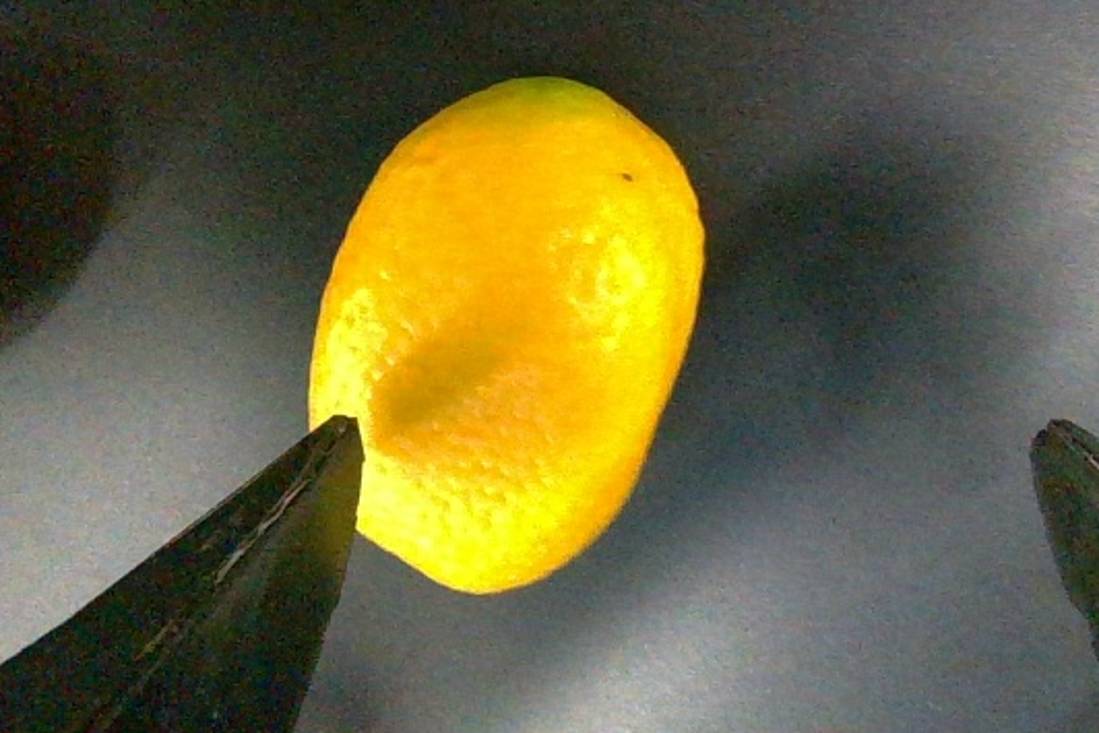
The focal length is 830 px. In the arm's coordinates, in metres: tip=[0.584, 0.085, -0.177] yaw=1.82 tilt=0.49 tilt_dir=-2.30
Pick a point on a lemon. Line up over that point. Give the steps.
Lemon: pixel (511, 329)
Going straight down, the gripper lands at: (749, 353)
Gap right in the image: about -0.024 m
Gap up in the image: about 0.013 m
Image right, in the arm's axes = (cos(yaw), sin(yaw)) = (cos(1.82), sin(1.82)) = (-0.247, 0.969)
Image up, in the arm's axes = (-sin(yaw), cos(yaw)) = (-0.969, -0.247)
Move = gap right * image right + gap up * image up = -0.024 * (-0.247, 0.969) + 0.013 * (-0.969, -0.247) = (-0.007, -0.026) m
Goal = tip + move = (0.584, 0.085) + (-0.007, -0.026) = (0.577, 0.059) m
Length of the move = sqrt((-0.007)^2 + (-0.026)^2) = 0.027 m
Lined up already (within 0.02 m)? 0.027 >= 0.02, so no
